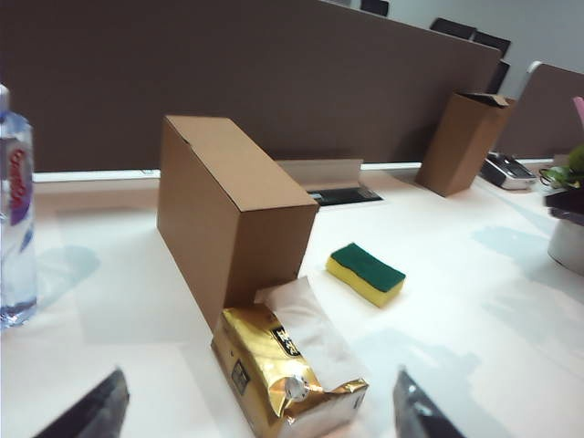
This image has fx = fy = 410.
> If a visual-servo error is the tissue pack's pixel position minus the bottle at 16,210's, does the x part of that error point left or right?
right
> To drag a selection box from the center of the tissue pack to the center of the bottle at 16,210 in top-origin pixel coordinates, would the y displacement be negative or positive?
negative
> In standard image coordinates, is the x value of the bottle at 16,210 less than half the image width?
yes
